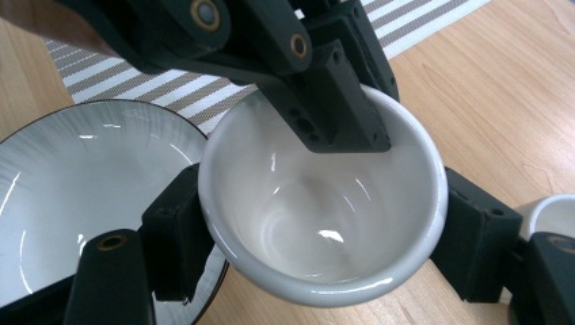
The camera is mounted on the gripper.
Q1. Depth reading at pixel (353, 175)?
A1. about 3.8in

Q2. Which of pixel (505, 136) or pixel (446, 206) is the shorter distance from the camera?
A2. pixel (446, 206)

Q3. Depth reading at pixel (242, 194)?
A3. about 3.4in

